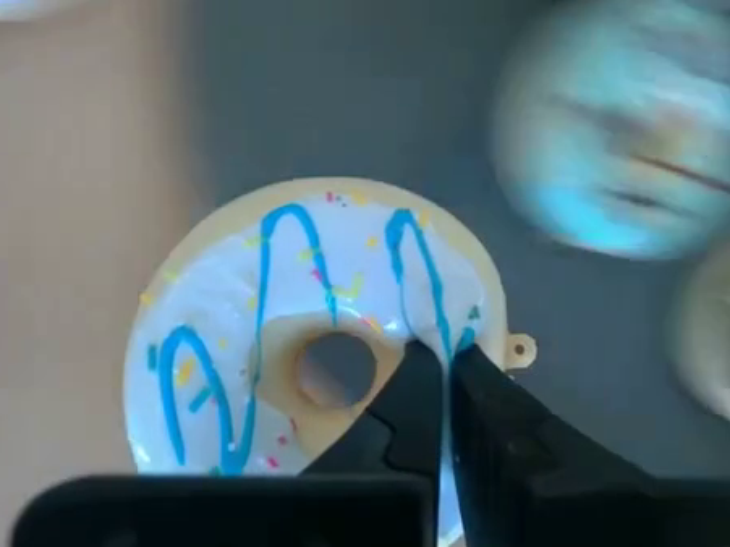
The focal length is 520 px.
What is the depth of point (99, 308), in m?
0.17
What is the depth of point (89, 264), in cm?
16.9
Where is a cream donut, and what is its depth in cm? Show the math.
Position in the image: (329, 253)
Endpoints: (125, 408), (468, 233)
Size in pixels = sqrt((468 - 125)**2 + (408 - 233)**2) = 385 px
True size ~ 7.4 cm
Depth = focal length * true size / size in pixels = 520 * 7.4 / 385 = 10.0 cm
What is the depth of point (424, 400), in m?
0.08
